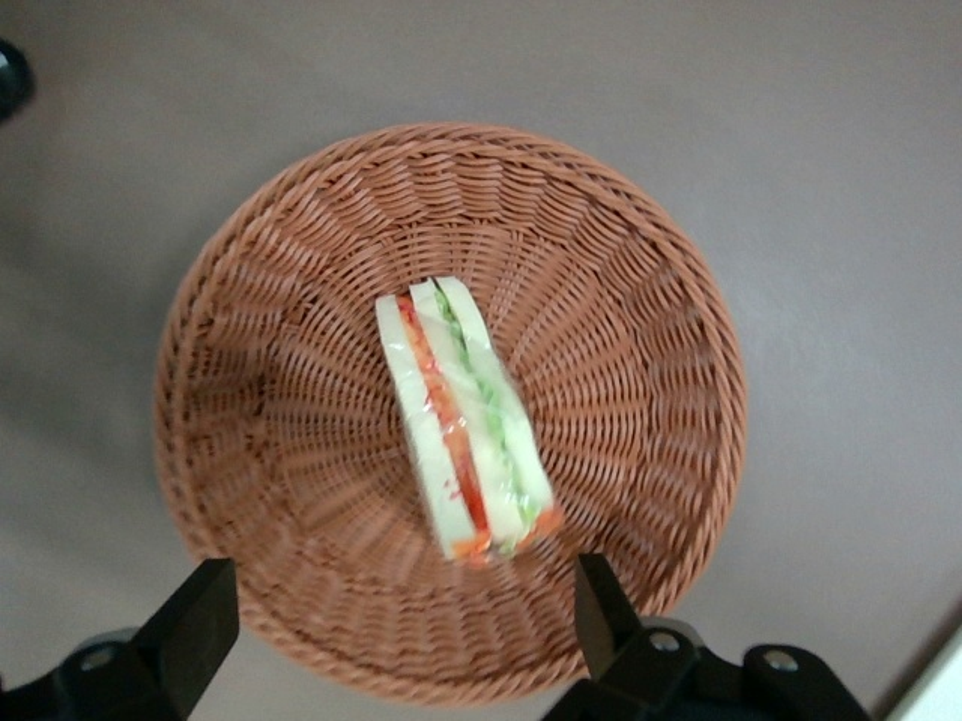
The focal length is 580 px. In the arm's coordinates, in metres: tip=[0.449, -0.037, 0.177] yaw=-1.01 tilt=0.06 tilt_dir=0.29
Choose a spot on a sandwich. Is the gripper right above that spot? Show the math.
Sandwich: pixel (459, 424)
Going straight down, the gripper lands at: (449, 491)
Error right in the picture ≈ 0.003 m
Error up in the picture ≈ 0.022 m
Picture right, in the arm's axes = (cos(yaw), sin(yaw)) = (cos(-1.01), sin(-1.01)) = (0.532, -0.847)
Picture up, in the arm's axes = (-sin(yaw), cos(yaw)) = (0.847, 0.532)
Move = error right × picture right + error up × picture up = 0.003 × (0.532, -0.847) + 0.022 × (0.847, 0.532) = (0.020, 0.009) m
Goal = tip + move = (0.449, -0.037) + (0.020, 0.009) = (0.469, -0.028) m
Length of the move = √(0.020² + 0.009²) = 0.022 m
Lined up (within 0.02 m)? 0.022 ≥ 0.02, so no
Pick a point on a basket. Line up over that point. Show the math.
Basket: pixel (301, 301)
Going straight down, the gripper lands at: (449, 491)
Error right in the picture ≈ -0.083 m
Error up in the picture ≈ 0.073 m
Picture right, in the arm's axes = (cos(yaw), sin(yaw)) = (cos(-1.01), sin(-1.01)) = (0.532, -0.847)
Picture up, in the arm's axes = (-sin(yaw), cos(yaw)) = (0.847, 0.532)
Move = error right × picture right + error up × picture up = -0.083 × (0.532, -0.847) + 0.073 × (0.847, 0.532) = (0.018, 0.109) m
Goal = tip + move = (0.449, -0.037) + (0.018, 0.109) = (0.467, 0.072) m
Length of the move = √(0.018² + 0.109²) = 0.110 m
Lined up before moving (within 0.02 m)? 0.110 ≥ 0.02, so no
